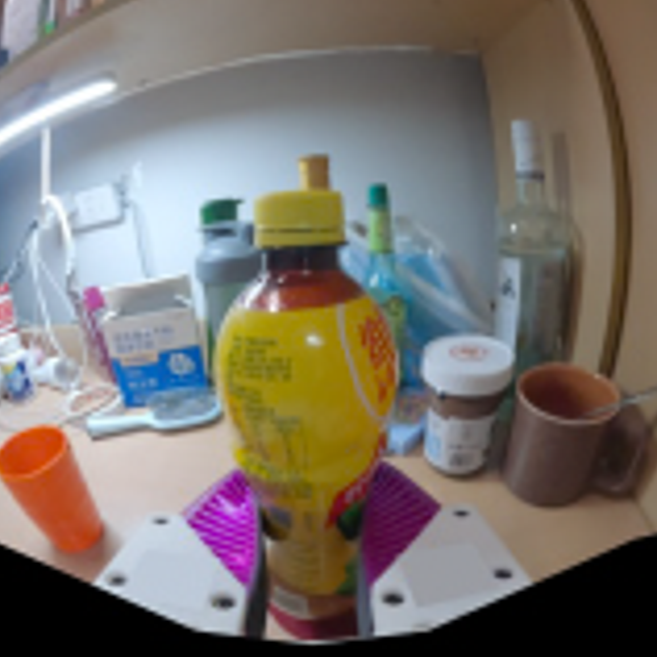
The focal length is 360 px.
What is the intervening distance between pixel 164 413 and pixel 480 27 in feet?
2.035

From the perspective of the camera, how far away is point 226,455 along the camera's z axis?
0.346 metres

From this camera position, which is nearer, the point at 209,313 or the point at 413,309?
the point at 209,313

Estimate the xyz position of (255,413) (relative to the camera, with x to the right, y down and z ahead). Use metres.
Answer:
(-0.017, 0.020, 0.082)

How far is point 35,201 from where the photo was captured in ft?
1.930

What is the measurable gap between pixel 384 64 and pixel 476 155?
8.85 inches

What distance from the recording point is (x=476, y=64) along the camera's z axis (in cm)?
47.5

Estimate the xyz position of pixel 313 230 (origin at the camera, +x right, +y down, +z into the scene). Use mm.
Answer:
(-3, -23, 84)

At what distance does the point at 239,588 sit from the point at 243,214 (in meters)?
0.610

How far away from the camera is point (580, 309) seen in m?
0.304

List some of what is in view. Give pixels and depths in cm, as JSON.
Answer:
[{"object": "orange cup", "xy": [47, 488], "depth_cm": 17.7}, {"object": "dark jar", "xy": [463, 422], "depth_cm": 26.8}, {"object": "green bottle", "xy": [376, 251], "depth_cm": 37.3}, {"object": "wooden desk", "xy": [139, 496], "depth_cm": 28.0}, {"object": "brown mug", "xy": [571, 434], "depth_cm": 20.6}, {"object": "white lid", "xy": [467, 359], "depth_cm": 28.5}]

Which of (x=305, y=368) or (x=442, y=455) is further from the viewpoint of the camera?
(x=442, y=455)

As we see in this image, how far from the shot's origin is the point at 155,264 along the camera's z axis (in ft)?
2.090

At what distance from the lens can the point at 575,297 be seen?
0.310 m

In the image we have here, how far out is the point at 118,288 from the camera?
38.7 cm

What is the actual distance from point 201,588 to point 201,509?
0.127ft

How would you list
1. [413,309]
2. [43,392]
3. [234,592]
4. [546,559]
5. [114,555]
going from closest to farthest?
[234,592] → [546,559] → [114,555] → [413,309] → [43,392]

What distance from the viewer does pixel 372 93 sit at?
20.33 inches
